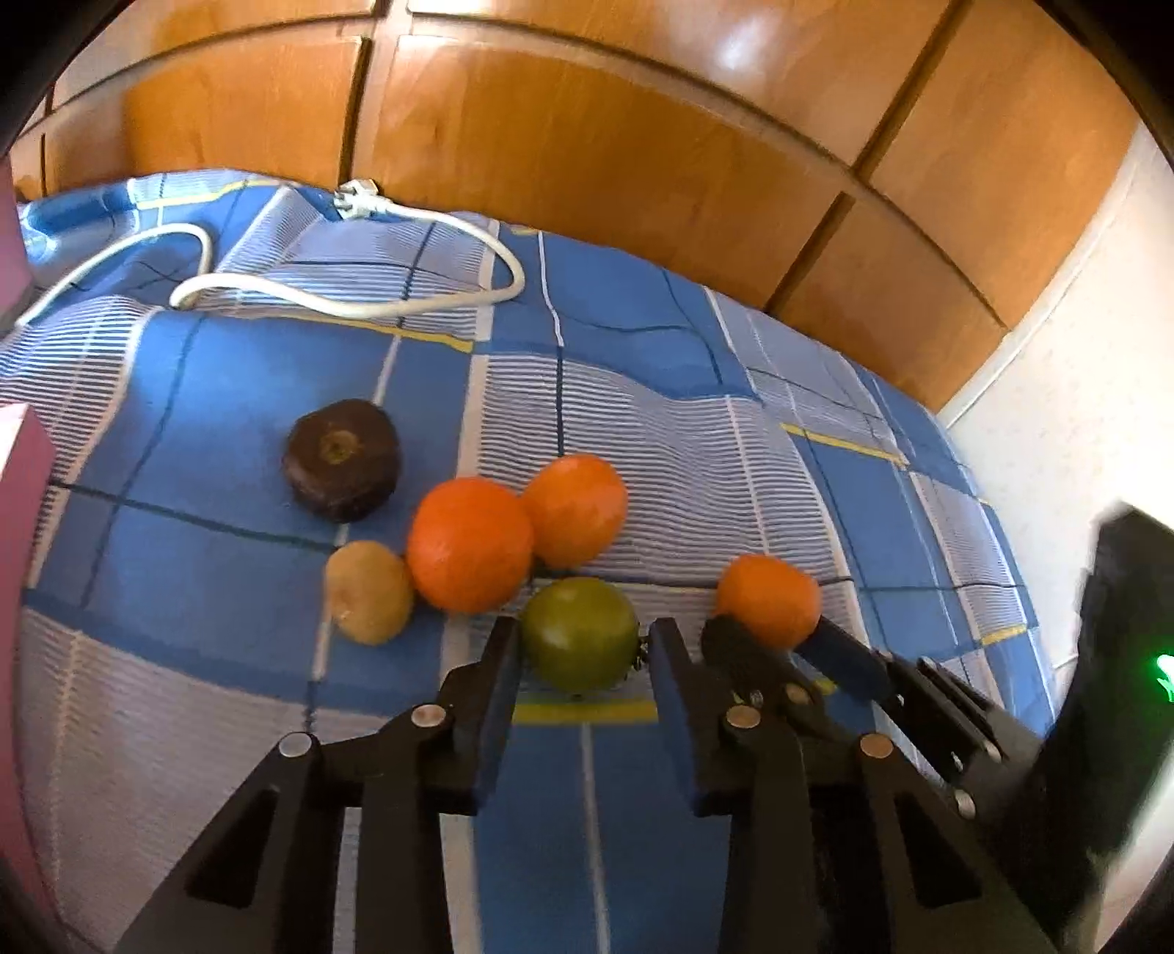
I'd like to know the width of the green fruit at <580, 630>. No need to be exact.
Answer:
~3 centimetres
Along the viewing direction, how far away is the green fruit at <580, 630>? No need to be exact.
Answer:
~10 centimetres
